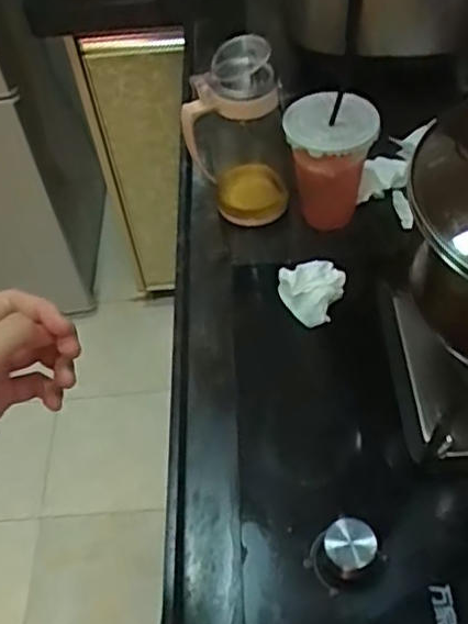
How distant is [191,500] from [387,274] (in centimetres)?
29.8

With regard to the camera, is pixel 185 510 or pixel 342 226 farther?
pixel 342 226

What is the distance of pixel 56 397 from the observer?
1.234 ft

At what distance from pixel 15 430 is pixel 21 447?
0.157 feet

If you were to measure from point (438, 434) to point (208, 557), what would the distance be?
21.0 cm

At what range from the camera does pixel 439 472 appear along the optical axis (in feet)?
1.787

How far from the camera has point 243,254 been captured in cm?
74.4

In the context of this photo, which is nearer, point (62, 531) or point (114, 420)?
point (62, 531)

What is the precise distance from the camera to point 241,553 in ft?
1.703

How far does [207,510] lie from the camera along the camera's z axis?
539mm

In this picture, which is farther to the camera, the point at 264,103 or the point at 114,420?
the point at 114,420

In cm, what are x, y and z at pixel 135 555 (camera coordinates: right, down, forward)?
(-18.3, 45.3, 123.9)

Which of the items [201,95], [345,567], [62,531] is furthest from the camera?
[62,531]

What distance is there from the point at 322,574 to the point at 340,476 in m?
0.081

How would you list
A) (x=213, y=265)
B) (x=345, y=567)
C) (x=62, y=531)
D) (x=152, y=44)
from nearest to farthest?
(x=345, y=567)
(x=213, y=265)
(x=152, y=44)
(x=62, y=531)

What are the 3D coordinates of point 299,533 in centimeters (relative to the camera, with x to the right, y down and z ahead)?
(5.2, 17.5, 52.2)

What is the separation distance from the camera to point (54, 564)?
1255mm

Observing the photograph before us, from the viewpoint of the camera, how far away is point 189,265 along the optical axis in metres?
0.742

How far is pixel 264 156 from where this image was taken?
739 millimetres

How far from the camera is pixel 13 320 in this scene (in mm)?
344

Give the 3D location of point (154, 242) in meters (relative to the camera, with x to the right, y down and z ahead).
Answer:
(-0.170, -0.149, 1.463)

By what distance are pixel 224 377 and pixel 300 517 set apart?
154 millimetres

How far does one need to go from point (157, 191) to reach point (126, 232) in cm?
18.4
